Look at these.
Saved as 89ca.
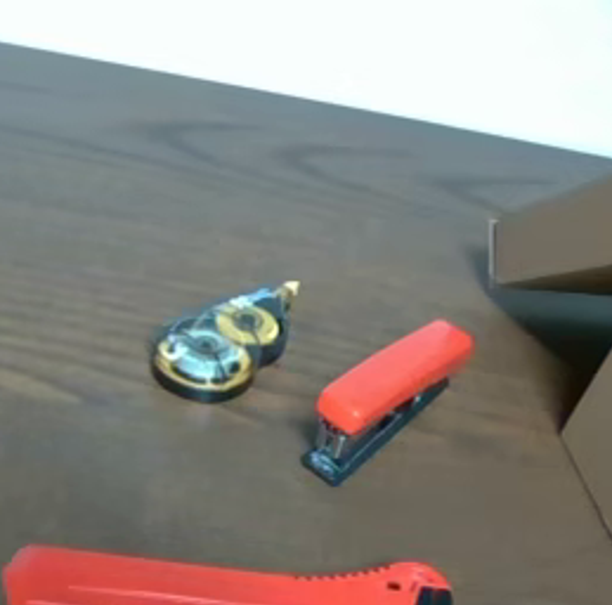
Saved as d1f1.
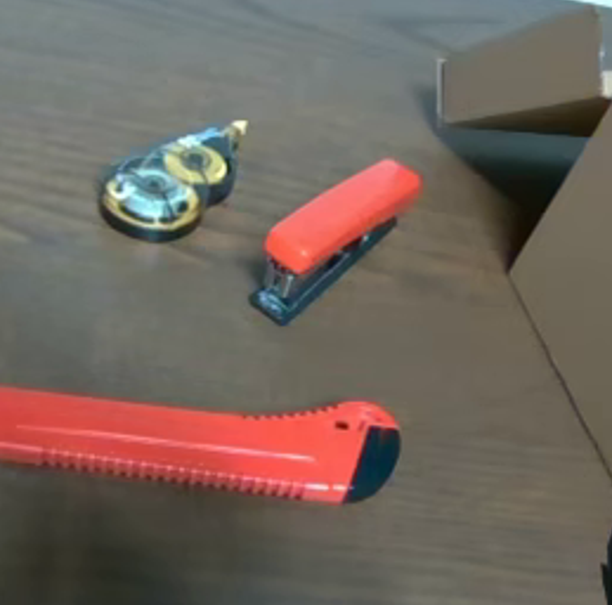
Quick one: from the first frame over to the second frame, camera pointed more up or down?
down
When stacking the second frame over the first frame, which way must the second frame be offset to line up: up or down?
down
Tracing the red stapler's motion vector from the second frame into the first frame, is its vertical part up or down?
down
